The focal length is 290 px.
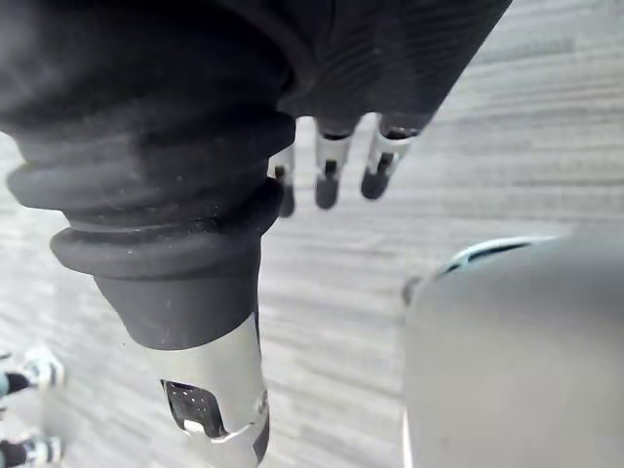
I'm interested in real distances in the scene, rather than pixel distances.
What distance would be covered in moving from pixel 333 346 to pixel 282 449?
274 mm

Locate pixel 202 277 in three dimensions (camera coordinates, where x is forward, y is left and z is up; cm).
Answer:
(5.6, 1.9, -0.6)

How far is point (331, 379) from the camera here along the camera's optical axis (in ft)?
2.044

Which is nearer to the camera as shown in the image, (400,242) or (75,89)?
(75,89)

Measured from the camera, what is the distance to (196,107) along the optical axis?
0.041 meters

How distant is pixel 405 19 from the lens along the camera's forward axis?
0.194 ft

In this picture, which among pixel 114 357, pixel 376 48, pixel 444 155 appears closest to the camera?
pixel 376 48

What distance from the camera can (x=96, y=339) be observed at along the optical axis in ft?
3.401

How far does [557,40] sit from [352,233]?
467 millimetres

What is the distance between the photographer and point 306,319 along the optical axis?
0.659 m

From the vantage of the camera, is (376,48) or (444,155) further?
(444,155)

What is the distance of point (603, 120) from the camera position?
1.459 feet

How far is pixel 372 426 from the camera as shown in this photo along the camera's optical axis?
0.575 meters

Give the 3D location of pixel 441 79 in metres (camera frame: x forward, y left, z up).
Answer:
(0.089, -0.041, 0.050)

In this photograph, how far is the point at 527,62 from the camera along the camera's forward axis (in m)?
0.495

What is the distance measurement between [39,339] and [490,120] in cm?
172.7

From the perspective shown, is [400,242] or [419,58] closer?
[419,58]

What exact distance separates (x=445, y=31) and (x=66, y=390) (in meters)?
1.504

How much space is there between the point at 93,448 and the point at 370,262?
3.751 ft

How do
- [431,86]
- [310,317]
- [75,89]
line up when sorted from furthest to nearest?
[310,317], [431,86], [75,89]

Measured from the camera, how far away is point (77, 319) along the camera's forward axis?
1107mm

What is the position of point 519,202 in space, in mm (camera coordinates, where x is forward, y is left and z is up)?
(487, -355, 70)

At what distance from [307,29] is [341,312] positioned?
603mm
